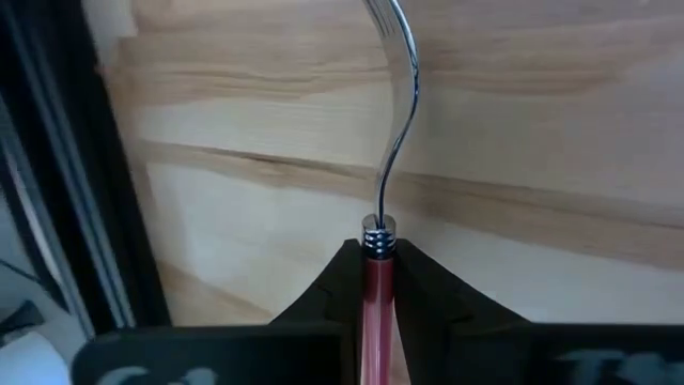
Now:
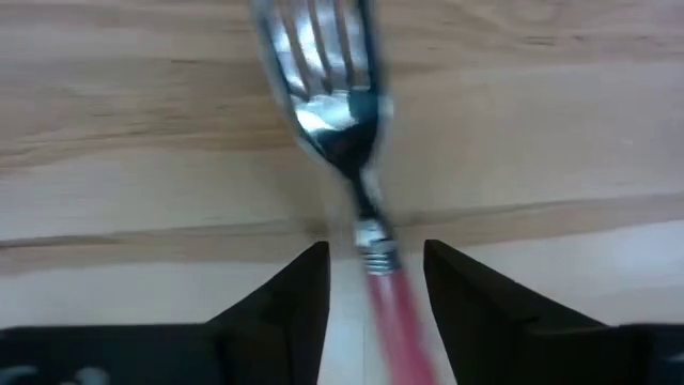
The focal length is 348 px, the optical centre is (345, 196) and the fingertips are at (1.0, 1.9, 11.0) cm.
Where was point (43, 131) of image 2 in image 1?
[328, 61]
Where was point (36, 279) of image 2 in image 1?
[289, 197]
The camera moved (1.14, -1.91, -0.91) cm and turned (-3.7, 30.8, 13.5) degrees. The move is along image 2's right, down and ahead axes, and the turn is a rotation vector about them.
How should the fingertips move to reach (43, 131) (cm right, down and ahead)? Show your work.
In image 1: (328, 61)
Lens distortion: small
Without the rotation = (328, 61) rotated by (3.7, -30.8, -13.5) degrees = (64, 35)
Parallax in y = 35 - 131 = -96 px
Pixels from centre = 35 - 196 = -161 px
Depth = (focal length * move down - pixels from centre * move ahead) / parallax = (348 * (-1.91) - (-161) * (-0.91)) / (-96) = (-664.68 - 146.51) / (-96) = -811.19 / (-96) = 8.4 cm
Right of the camera: about -7.4 cm
Down from the camera: about -1.6 cm
From the fingertips = (right, down, depth) - fingertips = (-7.4, -1.6, 8.4) - (1.0, 1.9, 11.0) = (-8.4, -3.5, -2.6) cm
Between the fingers? no
